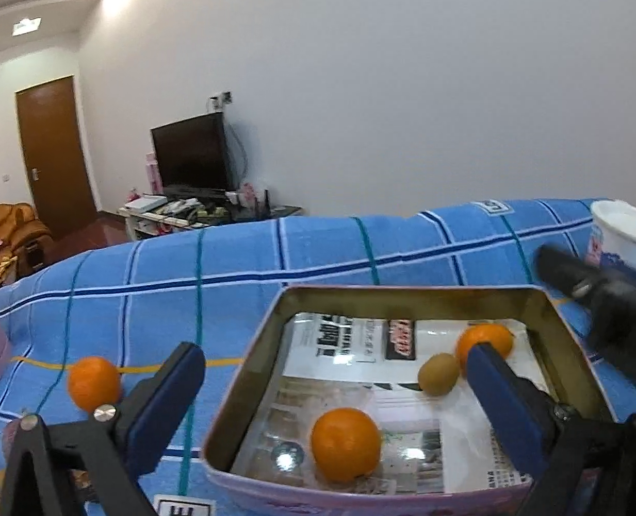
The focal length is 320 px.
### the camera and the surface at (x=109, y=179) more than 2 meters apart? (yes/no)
yes

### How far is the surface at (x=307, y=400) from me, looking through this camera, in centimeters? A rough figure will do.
Around 19 centimeters.

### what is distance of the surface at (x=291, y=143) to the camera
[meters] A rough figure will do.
1.46 meters, roughly.

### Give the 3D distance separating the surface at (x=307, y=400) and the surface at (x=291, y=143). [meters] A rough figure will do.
~1.43 meters

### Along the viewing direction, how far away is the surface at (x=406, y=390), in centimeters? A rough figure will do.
That's 19 centimeters.

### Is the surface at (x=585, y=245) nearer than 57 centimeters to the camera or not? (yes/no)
yes

